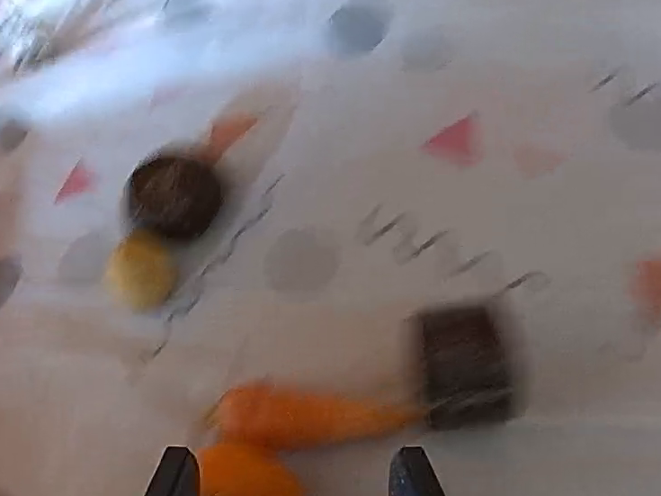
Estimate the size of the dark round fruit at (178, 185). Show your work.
Actual span: about 3.4 cm
Endpoints: (157, 234), (191, 156)
Apparent span = sqrt((191 - 157)^2 + (234 - 156)^2) = 85 px
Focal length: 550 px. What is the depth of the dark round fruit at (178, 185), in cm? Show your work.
Distance from the camera = focal length * actual span / apparent span = 550 * 3.4 / 85 = 22.0 cm
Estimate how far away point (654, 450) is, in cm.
13.2
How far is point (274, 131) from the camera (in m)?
0.234
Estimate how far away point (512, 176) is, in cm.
18.7
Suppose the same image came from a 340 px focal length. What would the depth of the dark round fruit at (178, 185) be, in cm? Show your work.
Distance from the camera = focal length * actual span / apparent span = 340 * 3.4 / 85 = 13.6 cm
